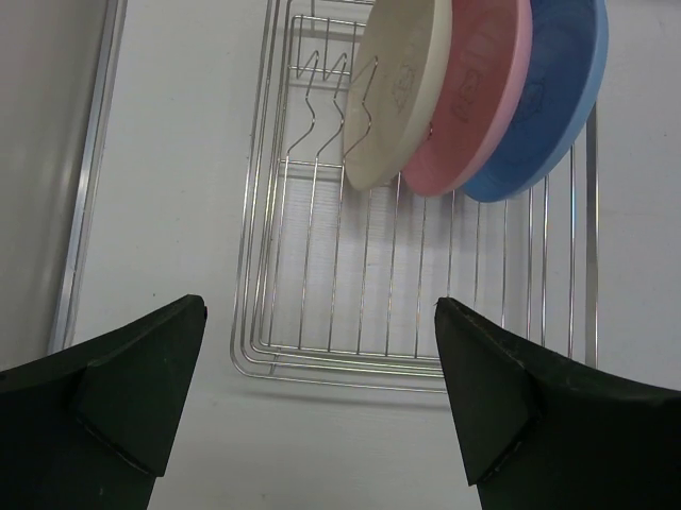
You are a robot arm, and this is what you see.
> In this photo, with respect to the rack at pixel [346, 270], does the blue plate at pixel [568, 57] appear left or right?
Right.
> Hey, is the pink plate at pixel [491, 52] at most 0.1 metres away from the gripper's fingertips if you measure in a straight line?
No.
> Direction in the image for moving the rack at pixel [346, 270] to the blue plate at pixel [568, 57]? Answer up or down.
Up.
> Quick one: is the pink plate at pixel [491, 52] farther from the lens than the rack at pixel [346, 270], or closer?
Closer.
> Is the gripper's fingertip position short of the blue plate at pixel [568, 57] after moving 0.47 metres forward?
No.
